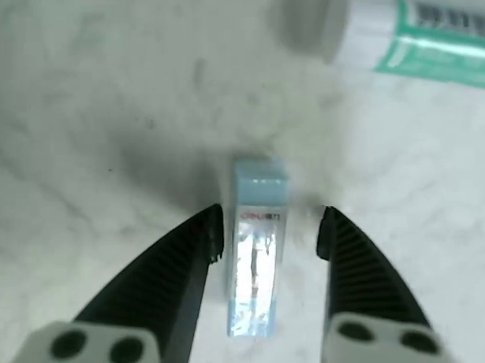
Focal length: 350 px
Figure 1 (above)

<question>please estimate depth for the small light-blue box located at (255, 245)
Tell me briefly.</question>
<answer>Maybe 12.3 centimetres.</answer>
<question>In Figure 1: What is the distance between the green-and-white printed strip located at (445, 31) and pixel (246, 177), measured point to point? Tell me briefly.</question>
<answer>approx 7.3 centimetres</answer>
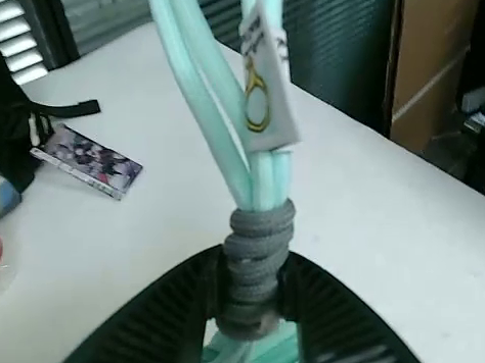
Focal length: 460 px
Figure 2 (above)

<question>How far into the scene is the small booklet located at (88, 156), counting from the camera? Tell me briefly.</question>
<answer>It's about 53.7 centimetres away.</answer>
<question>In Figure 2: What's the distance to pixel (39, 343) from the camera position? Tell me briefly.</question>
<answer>I'd say 41.1 centimetres.</answer>
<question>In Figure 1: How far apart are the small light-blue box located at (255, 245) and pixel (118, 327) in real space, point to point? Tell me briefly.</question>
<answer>approx 5.5 centimetres</answer>
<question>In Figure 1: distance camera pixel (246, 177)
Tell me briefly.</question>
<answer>Somewhere near 11.8 centimetres.</answer>
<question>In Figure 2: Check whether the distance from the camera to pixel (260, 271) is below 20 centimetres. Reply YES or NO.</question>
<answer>YES</answer>
